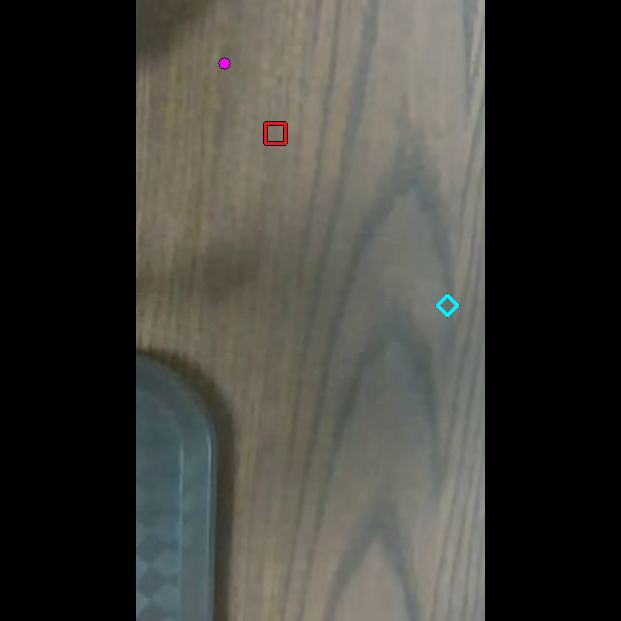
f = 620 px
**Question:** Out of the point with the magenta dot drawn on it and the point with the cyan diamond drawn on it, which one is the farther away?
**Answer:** the point with the cyan diamond drawn on it

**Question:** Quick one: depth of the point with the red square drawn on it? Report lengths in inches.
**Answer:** 12.8 in

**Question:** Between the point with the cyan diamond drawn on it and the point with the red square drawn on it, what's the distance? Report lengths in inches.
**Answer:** 5.5 in

